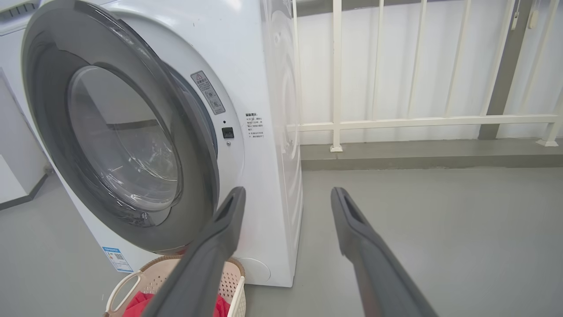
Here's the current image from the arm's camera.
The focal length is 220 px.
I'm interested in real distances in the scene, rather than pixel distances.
The straight-line distance between the spot at pixel (73, 91) and the spot at pixel (399, 46) is 1281 millimeters.
The z-distance from the camera to the spot at pixel (337, 100) is 1129 millimeters.
The distance between the lens and the spot at pixel (453, 181) is 989 millimeters.
Straight-line distance, the spot at pixel (337, 100) to the spot at pixel (312, 48): 296 millimeters.
The spot at pixel (73, 91) and the spot at pixel (349, 77) differ in depth, and the closer of them is the spot at pixel (73, 91).
The spot at pixel (453, 181) lies at a distance from the spot at pixel (349, 77) of about 715 millimeters.
The picture puts the spot at pixel (399, 46) at a depth of 1057 millimeters.
